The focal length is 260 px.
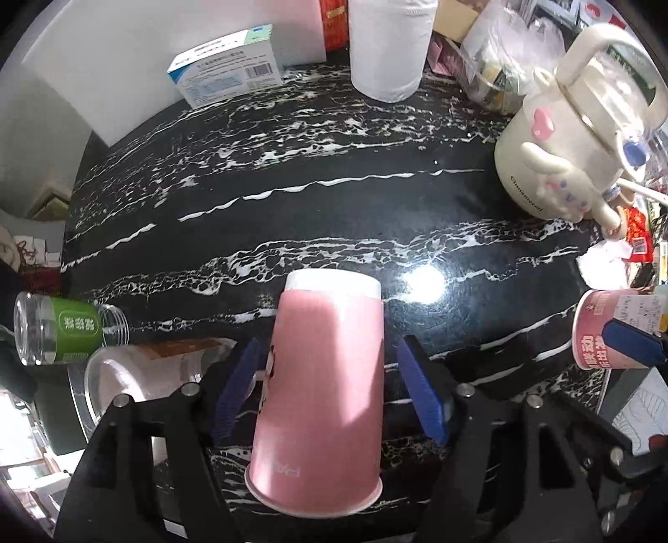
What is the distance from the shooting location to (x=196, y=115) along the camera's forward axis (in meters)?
0.24

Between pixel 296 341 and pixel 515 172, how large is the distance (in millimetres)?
204

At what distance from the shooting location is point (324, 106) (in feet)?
0.74

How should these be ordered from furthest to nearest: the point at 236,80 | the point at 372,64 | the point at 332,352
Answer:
the point at 236,80, the point at 372,64, the point at 332,352

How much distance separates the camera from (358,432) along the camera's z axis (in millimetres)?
110

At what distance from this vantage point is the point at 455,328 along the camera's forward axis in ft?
0.58

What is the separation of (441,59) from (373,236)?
0.26 metres

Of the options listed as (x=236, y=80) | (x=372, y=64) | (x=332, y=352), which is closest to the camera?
(x=332, y=352)

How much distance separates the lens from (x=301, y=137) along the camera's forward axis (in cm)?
21.9

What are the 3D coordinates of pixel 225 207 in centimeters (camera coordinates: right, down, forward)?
(-9.3, -5.3, 21.3)

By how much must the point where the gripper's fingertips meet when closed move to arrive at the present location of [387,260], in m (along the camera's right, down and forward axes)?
(0.045, -0.040, 0.061)

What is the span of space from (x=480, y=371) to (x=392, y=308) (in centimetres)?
9.4

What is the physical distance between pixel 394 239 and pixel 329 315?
9.4 centimetres

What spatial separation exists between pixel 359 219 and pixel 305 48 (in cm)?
22.4

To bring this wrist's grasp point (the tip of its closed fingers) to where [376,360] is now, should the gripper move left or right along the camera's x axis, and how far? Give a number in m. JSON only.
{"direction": "right", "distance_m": 0.026}

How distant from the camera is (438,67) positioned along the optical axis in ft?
0.73

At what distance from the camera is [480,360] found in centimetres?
17.0

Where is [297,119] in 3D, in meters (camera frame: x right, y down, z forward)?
(-0.031, -0.148, 0.224)

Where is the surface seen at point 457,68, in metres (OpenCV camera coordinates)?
(0.149, -0.229, 0.199)

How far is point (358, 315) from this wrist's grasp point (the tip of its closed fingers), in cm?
1.9

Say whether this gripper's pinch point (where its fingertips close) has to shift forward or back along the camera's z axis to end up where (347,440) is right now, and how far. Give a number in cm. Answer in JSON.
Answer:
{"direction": "back", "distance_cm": 2.5}

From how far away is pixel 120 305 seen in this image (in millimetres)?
207

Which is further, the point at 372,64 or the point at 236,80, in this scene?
the point at 236,80

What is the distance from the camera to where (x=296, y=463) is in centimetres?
9.7

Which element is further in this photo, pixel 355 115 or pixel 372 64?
pixel 355 115

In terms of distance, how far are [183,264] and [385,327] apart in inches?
7.17
